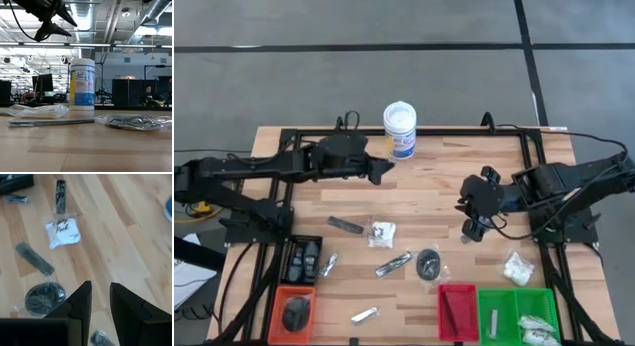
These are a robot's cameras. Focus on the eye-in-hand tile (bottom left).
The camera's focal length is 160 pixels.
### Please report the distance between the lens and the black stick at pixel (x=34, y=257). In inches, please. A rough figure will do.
16

